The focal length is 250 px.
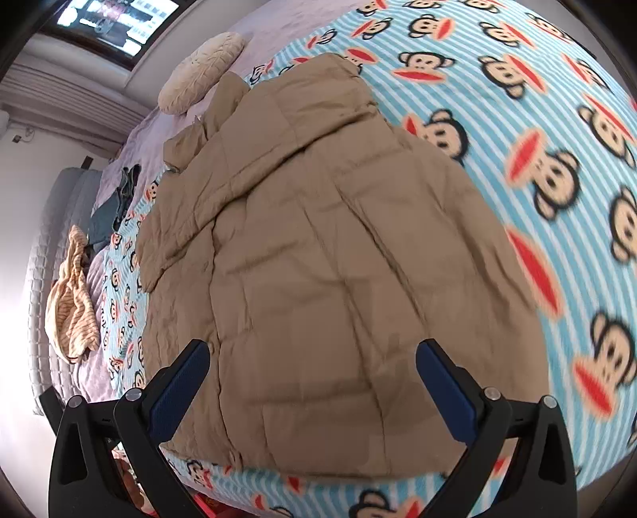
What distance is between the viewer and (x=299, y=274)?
0.214 metres

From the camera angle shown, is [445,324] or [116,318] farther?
[116,318]

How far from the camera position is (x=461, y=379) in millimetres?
71

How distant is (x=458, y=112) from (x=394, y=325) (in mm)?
229

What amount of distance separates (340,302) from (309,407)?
0.089 metres

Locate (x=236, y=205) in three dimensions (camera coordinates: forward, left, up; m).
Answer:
(0.307, 0.101, 0.087)

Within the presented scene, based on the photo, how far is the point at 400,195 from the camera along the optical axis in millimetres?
185

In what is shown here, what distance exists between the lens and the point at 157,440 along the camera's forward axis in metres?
0.053

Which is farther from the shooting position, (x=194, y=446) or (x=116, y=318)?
(x=116, y=318)

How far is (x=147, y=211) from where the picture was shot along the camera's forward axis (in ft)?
1.919

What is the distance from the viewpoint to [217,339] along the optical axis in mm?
256

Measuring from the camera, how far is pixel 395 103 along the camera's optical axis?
9.04 inches

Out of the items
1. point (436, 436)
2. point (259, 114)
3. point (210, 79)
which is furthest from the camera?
point (210, 79)

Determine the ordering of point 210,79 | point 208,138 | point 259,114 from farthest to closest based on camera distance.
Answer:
point 210,79, point 208,138, point 259,114

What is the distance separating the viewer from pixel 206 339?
0.890 ft

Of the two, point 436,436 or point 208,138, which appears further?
point 208,138

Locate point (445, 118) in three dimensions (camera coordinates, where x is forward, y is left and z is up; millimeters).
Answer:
(192, -140, 160)

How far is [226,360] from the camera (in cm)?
23.7

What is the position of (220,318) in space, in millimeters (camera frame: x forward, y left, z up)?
(260, 104, -54)

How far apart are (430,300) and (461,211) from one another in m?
0.071

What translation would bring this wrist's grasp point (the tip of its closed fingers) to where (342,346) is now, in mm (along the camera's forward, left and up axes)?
(48, -22, -20)

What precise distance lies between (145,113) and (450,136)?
2.206 metres

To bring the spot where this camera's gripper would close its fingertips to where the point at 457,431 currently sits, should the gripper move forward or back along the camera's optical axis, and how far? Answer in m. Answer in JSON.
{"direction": "back", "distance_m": 0.069}

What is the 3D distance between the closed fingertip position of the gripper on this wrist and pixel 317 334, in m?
0.063

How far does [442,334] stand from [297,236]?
0.151m

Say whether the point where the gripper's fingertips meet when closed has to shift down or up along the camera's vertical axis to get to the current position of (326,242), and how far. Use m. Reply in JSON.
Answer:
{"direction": "up", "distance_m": 0.061}

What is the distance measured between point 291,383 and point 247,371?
52 millimetres
